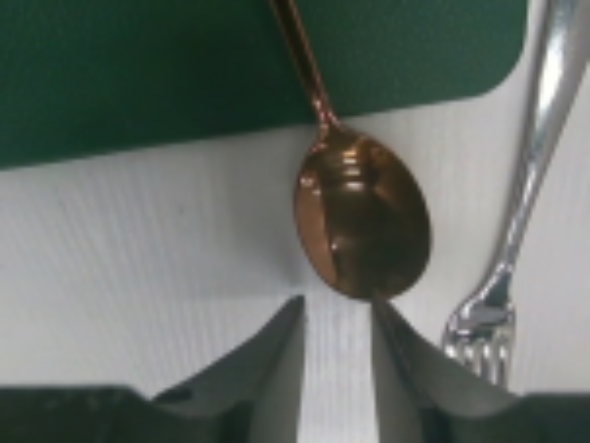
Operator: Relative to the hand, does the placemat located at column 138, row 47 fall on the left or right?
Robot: To bring the tool in line with the placemat located at column 138, row 47, nudge it left.
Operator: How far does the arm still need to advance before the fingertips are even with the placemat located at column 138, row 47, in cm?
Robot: The forward distance from the fingertips along the gripper's pointing direction to the placemat located at column 138, row 47 is 3.1 cm.
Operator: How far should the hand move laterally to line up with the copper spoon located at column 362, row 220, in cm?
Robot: The left/right gap between the gripper fingers and the copper spoon located at column 362, row 220 measures 0.8 cm to the right.
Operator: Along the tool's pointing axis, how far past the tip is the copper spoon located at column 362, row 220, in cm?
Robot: Counting only the direction the gripper points, the copper spoon located at column 362, row 220 is ahead of the jaw tips by 1.3 cm.
